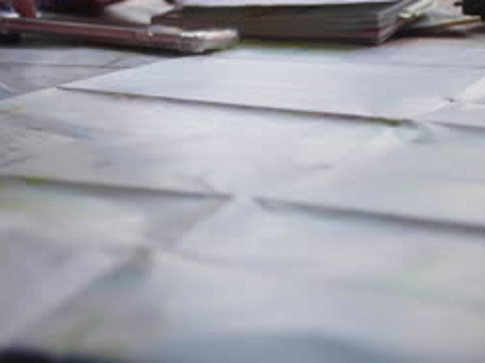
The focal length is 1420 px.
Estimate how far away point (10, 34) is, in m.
0.997
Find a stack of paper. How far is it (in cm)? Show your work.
Position in the image: (307, 14)
Opposite edges: (154, 18), (432, 2)
Span in the image = √((432 - 154)² + (18 - 2)²) = 278 px
Real span ≈ 19.2 cm
Depth = focal length × real span / span in the image = 1420 × 19.2 / 278 = 98.1 cm
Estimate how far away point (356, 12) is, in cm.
96.7
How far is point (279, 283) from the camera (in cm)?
58.2
